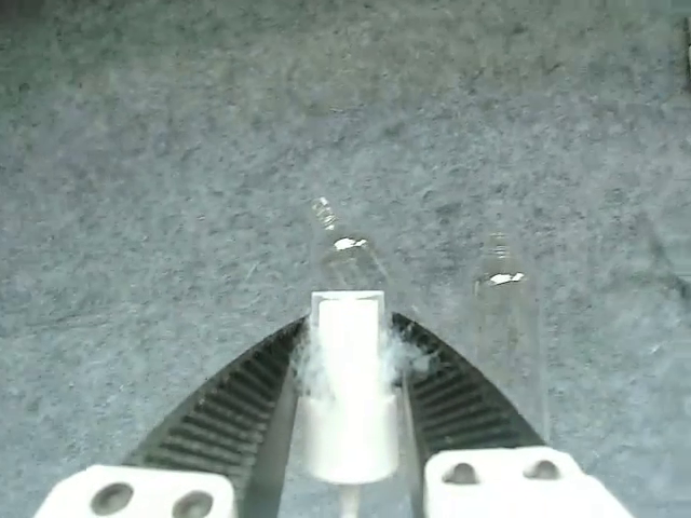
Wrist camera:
Prompt: In terms of distance to the camera, which is greater: the surface at (455, 246) or the surface at (134, 499)?
1: the surface at (455, 246) 2: the surface at (134, 499)
Response: 1

Prompt: Report the depth value at the surface at (546, 321).
1: 77.4 cm 2: 45.8 cm 3: 16.1 cm 4: 27.1 cm
Response: 4

Prompt: What distance separates the surface at (43, 213) from the camera?
1: 28.7 cm 2: 16.3 cm
Response: 1

Prompt: How do the surface at (337, 395) and the surface at (186, 299) compare, which is closer to the camera?
1: the surface at (337, 395) 2: the surface at (186, 299)
Response: 1

Prompt: I want to know how far the surface at (35, 314) is from the camera.
1: 28.9 cm 2: 48.2 cm
Response: 1

